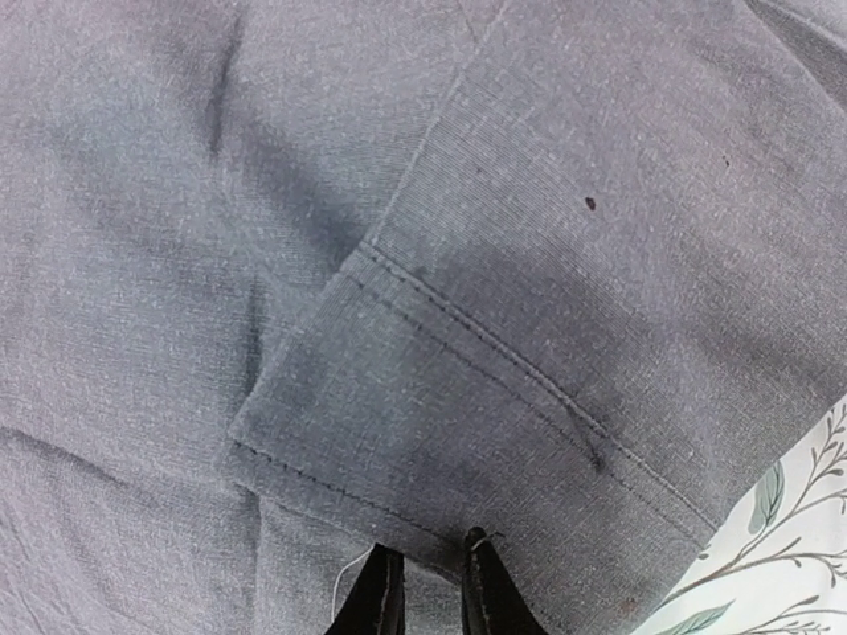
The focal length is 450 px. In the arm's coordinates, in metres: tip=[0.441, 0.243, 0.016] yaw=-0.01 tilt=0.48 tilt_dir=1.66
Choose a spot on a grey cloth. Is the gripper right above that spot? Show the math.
Grey cloth: at (399, 274)
Where the gripper would land: (432, 541)
Gap right in the picture ≈ -0.007 m
Gap up in the picture ≈ 0.061 m
Picture right, in the arm's axes = (cos(yaw), sin(yaw)) = (cos(-0.01), sin(-0.01)) = (1.000, -0.010)
Picture up, in the arm's axes = (-sin(yaw), cos(yaw)) = (0.010, 1.000)
Move = gap right × picture right + gap up × picture up = -0.007 × (1.000, -0.010) + 0.061 × (0.010, 1.000) = (-0.006, 0.061) m
Goal = tip + move = (0.441, 0.243) + (-0.006, 0.061) = (0.435, 0.304) m
Distance to move = √((-0.006)² + 0.061²) = 0.061 m
Lined up (within 0.02 m)? 0.061 ≥ 0.02, so no
